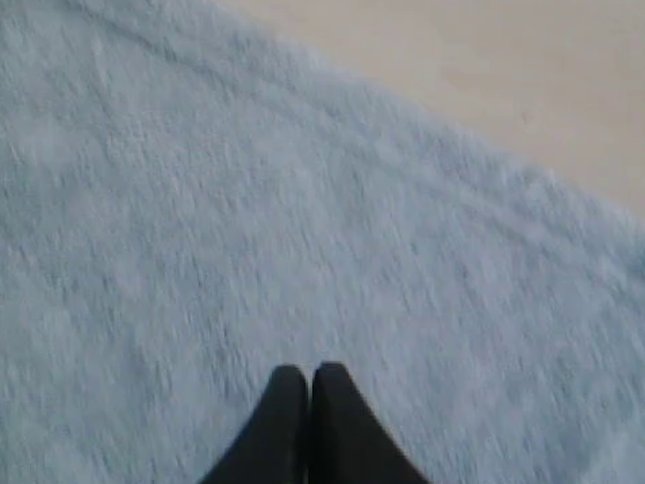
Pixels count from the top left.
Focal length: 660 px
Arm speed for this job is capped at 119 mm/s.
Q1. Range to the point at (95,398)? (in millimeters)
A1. 190 millimeters

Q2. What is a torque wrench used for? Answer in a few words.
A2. Tightening bolts to a set torque.

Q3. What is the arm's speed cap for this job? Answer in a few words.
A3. 119 mm/s

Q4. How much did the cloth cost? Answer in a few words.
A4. Can't tell from the photo.

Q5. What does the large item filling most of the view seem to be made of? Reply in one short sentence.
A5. It seems to be made of soft, fuzzy fabric.

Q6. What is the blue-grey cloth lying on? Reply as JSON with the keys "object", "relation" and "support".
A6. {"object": "blue-grey cloth", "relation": "on", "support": "light tan surface"}

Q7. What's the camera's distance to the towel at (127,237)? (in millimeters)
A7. 198 millimeters

